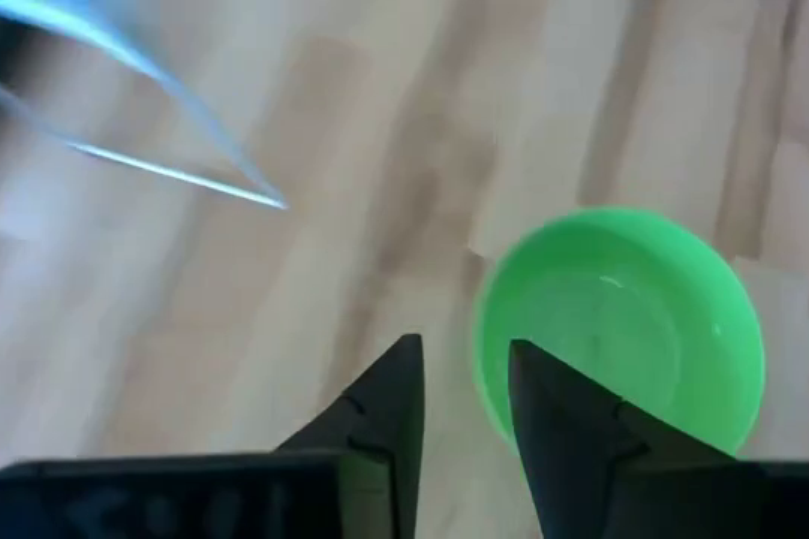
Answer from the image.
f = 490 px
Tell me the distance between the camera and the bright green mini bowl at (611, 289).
244 millimetres.

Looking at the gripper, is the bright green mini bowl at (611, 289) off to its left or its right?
Right.

